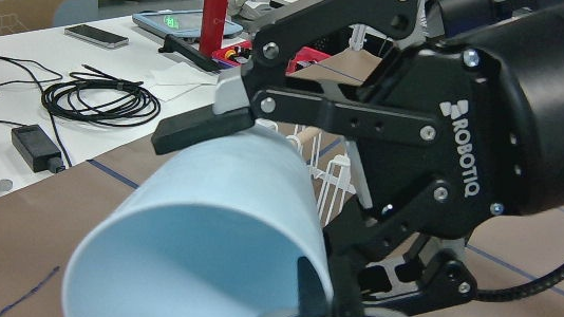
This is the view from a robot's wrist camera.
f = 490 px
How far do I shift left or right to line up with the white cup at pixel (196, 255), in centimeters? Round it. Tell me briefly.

About 5 cm left, I think.

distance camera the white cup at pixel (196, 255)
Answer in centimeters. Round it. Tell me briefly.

Maybe 19 cm.

